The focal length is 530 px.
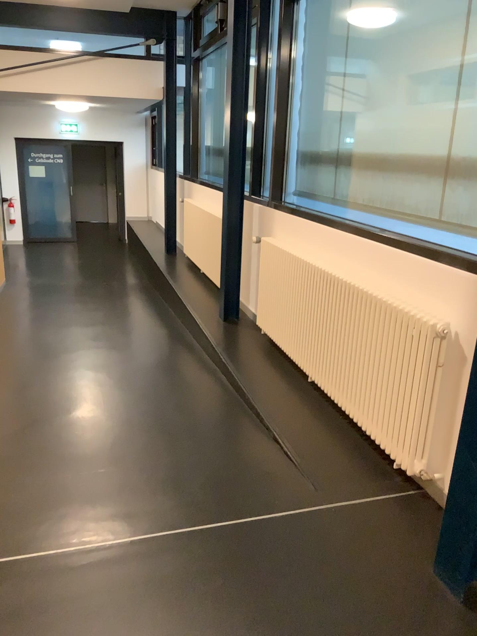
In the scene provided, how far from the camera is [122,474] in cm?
259

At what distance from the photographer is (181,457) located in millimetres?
2785

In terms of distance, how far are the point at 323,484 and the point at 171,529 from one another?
0.77 m

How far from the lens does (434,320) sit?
7.51 feet

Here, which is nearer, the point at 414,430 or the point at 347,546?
the point at 347,546

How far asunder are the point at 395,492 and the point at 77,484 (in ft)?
4.91

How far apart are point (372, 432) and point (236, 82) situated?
3.10 meters

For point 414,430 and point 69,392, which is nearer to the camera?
point 414,430

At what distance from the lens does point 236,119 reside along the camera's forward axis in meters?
4.43

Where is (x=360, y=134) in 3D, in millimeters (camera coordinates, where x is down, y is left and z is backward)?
(-1117, -775, -3348)

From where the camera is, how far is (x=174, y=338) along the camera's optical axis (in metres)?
4.93

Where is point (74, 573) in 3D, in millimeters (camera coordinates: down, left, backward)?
(964, 598, -1943)

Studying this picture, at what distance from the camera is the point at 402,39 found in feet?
9.39

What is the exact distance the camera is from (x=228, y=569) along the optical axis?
1.99 metres

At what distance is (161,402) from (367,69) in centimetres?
246

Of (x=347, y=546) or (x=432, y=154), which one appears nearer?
(x=347, y=546)

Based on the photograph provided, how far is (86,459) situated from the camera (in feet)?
8.95

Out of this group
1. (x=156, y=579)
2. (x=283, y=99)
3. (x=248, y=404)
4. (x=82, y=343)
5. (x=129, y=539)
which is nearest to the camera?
(x=156, y=579)

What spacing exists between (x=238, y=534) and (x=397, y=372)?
1.03m

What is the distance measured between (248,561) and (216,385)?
187 cm

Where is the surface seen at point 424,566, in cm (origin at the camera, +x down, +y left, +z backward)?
(99, -72, -205)

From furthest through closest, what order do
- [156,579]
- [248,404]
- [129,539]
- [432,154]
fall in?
[248,404] > [432,154] > [129,539] > [156,579]

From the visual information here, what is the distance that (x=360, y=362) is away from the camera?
9.28ft
